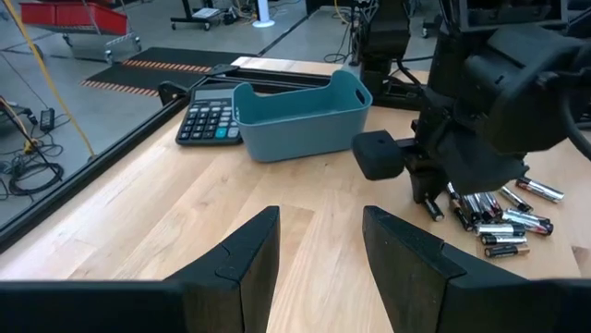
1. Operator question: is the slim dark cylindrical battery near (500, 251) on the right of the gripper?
Yes.
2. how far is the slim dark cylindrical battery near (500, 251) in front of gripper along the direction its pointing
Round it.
Approx. 17 cm.
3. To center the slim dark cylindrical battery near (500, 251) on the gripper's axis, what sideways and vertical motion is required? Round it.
Right 21 cm; down 13 cm.
